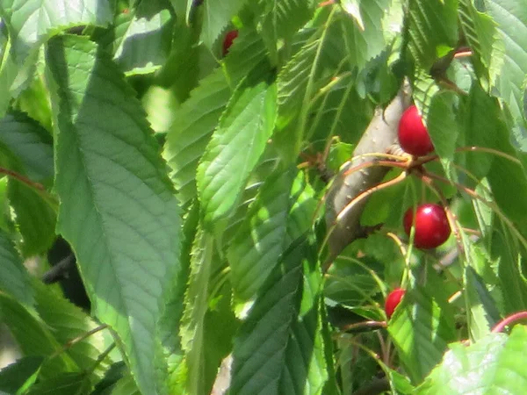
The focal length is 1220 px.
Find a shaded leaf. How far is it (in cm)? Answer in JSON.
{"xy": [235, 147], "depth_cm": 45.5}
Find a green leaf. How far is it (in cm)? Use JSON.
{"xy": [207, 111], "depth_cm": 50.2}
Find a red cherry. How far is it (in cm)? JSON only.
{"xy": [414, 133], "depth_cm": 50.1}
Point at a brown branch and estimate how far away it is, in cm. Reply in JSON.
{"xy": [364, 175], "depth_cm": 51.3}
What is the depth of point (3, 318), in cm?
58.0
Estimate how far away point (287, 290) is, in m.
0.477
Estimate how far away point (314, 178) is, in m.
0.524
